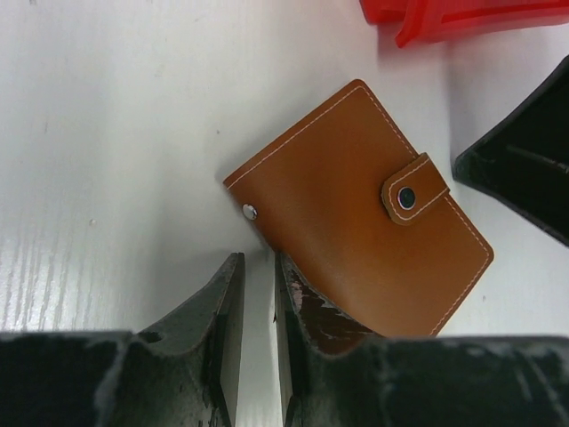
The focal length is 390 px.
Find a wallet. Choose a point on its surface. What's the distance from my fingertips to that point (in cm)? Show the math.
Where the fingertips would meet: at (258, 262), depth ≈ 14.9 cm
Wallet: at (352, 222), depth ≈ 15.8 cm
Ahead = object depth - fingertip depth = 15.8 - 14.9 = 0.9 cm
Right of the fingertips ≈ 3.8 cm
Down from the fingertips ≈ -1.5 cm
Total distance = √(ahead² + right² + down²) = √(0.9² + 3.8² + (-1.5)²) = 4.2 cm
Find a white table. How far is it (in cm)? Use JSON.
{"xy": [59, 133], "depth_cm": 13.9}
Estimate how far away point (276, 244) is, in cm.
15.3
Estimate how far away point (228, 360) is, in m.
0.088
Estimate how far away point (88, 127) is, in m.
0.142
